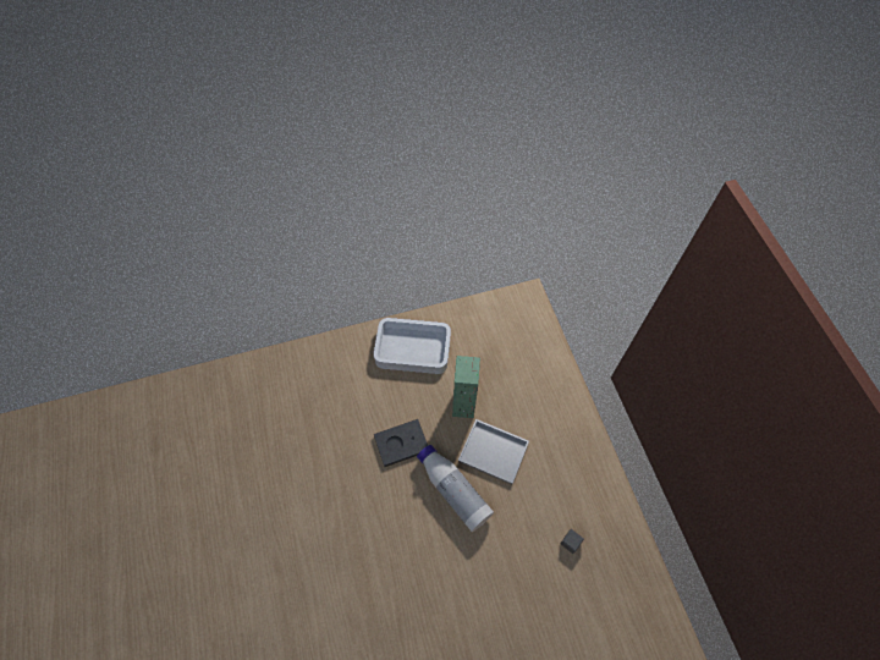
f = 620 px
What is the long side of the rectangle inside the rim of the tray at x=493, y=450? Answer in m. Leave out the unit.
0.086
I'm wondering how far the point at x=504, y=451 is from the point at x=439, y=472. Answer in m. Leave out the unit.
0.119
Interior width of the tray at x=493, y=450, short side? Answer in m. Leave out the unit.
0.069
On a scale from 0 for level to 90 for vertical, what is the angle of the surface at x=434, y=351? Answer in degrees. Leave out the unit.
0
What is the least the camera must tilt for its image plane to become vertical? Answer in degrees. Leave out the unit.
62
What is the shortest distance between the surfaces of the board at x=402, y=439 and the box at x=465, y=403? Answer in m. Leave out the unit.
0.055
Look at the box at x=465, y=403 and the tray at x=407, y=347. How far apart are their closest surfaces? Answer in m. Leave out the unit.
0.040
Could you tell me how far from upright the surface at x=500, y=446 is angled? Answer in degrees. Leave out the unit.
90
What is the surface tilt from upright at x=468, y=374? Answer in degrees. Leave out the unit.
90
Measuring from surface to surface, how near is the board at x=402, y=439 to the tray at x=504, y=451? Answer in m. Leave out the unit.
0.048
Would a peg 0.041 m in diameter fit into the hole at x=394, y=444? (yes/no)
no
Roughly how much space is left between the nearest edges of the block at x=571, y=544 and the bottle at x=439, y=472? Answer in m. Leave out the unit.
0.106
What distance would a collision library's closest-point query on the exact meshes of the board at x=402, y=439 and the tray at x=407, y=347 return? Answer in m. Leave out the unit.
0.087
